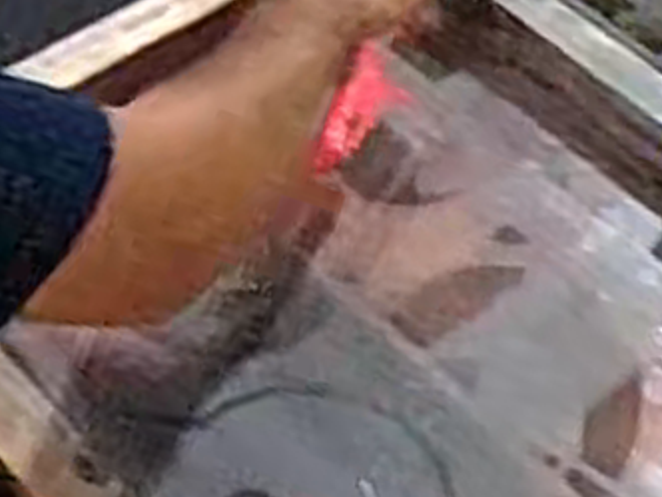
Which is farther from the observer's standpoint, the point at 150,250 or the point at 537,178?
the point at 537,178

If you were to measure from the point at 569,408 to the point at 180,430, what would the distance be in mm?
214

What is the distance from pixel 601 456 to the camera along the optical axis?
0.859 m

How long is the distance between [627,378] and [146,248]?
0.385 meters

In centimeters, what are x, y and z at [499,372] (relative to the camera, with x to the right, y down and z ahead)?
(9.6, 7.0, 89.3)

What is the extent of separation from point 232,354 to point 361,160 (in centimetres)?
16.9

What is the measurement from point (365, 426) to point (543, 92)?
280mm

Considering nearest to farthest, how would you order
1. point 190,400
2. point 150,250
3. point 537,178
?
point 150,250 → point 190,400 → point 537,178

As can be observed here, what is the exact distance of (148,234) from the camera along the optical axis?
23.33 inches

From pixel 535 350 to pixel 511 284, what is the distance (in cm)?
4.8

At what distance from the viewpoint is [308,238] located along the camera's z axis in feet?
3.112

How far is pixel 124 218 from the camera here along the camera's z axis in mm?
588

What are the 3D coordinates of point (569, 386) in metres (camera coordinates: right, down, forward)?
(0.134, 0.078, 0.885)

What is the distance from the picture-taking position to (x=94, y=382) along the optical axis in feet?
2.844

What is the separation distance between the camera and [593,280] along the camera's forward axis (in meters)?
0.927

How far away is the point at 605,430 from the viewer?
869 millimetres

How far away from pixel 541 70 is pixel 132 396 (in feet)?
1.154

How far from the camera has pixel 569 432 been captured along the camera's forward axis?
34.15 inches

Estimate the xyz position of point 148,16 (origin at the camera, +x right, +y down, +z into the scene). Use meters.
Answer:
(-0.117, -0.149, 1.018)

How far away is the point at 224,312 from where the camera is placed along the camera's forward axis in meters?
0.905

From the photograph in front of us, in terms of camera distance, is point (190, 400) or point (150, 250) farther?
point (190, 400)

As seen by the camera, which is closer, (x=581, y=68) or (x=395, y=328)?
(x=395, y=328)

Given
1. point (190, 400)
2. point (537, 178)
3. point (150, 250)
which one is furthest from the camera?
point (537, 178)
